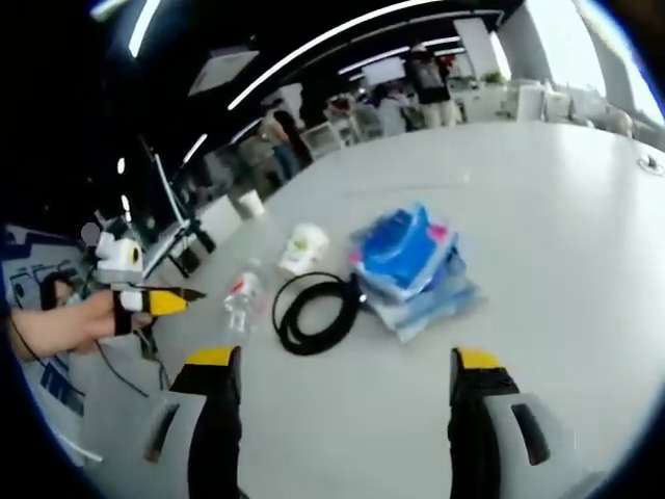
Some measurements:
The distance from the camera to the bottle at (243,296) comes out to 0.293 meters.
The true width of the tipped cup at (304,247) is 0.055 meters.
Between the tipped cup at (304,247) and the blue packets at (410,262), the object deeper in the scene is the tipped cup.
